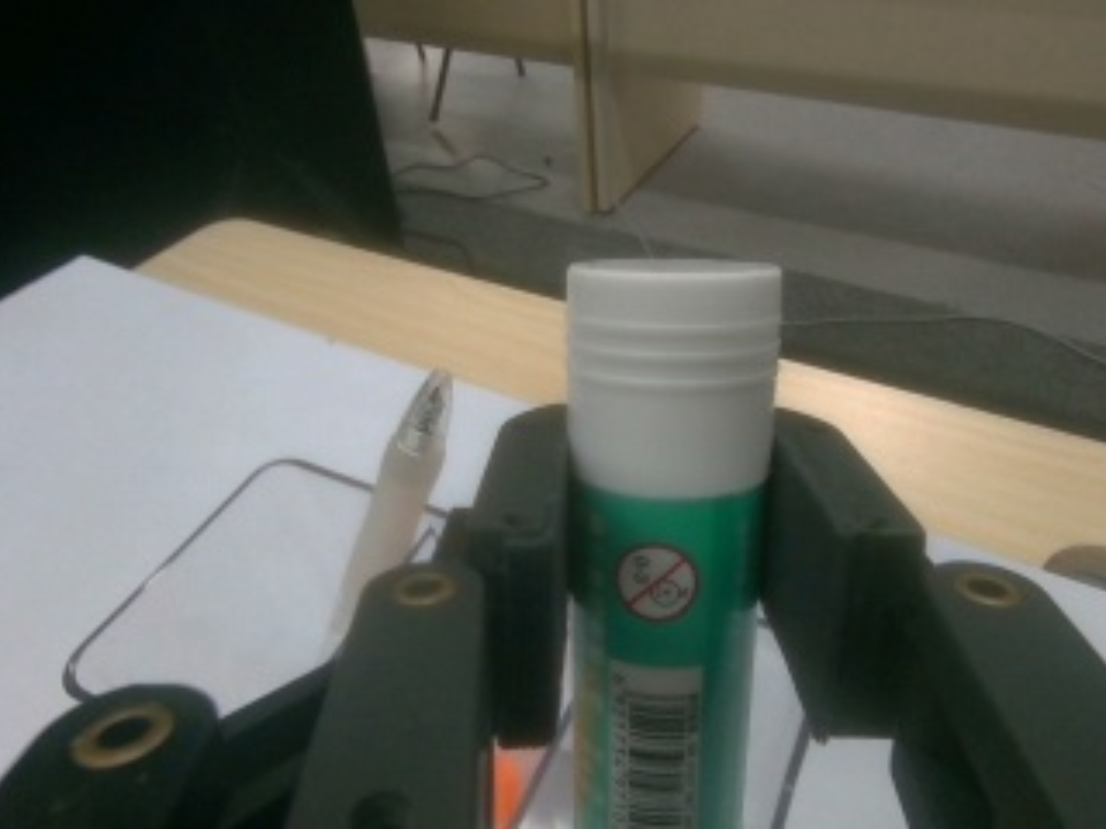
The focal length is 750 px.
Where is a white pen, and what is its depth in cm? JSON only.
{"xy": [392, 495], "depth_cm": 14.9}
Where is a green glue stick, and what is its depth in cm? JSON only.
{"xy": [668, 519], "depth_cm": 7.4}
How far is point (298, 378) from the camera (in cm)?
35.4
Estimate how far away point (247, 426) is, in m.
0.33
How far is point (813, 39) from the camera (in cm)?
134.8
